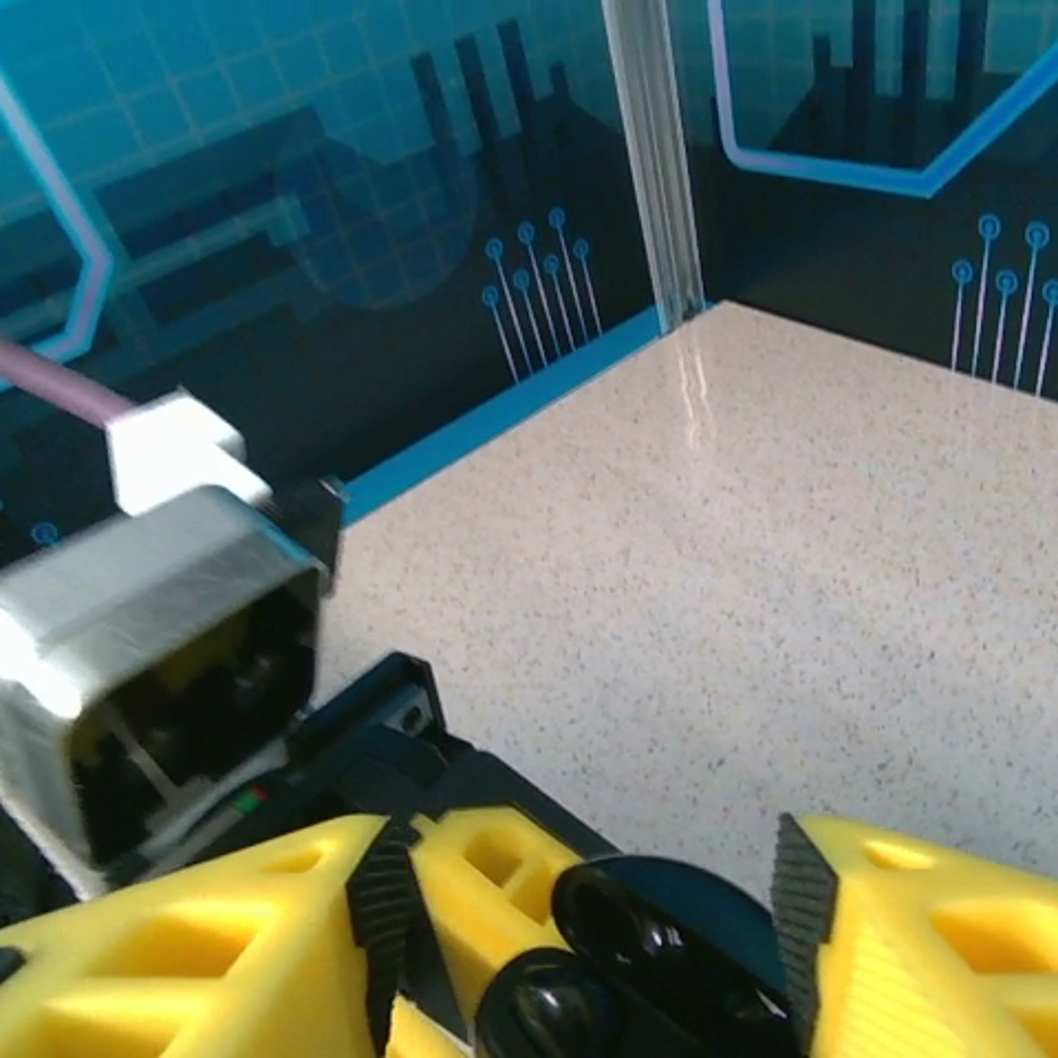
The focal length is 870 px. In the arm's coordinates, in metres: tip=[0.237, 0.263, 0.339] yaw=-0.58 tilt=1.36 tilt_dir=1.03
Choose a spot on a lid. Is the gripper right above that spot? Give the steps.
Lid: at (673, 937)
Where the gripper would land: (652, 1026)
Offset right in the image ≈ 0.004 m
Offset up in the image ≈ 0.012 m
Image right, in the arm's axes = (cos(yaw), sin(yaw)) = (cos(-0.58), sin(-0.58)) = (0.836, -0.548)
Image up, in the arm's axes = (-sin(yaw), cos(yaw)) = (0.548, 0.836)
Move = offset right * image right + offset up * image up = 0.004 * (0.836, -0.548) + 0.012 * (0.548, 0.836) = (0.010, 0.008) m
Target = tip + move = (0.237, 0.263) + (0.010, 0.008) = (0.247, 0.271) m
Distance to move = sqrt(0.010^2 + 0.008^2) = 0.013 m
Lined up (within 0.02 m)? 0.013 < 0.02, so yes
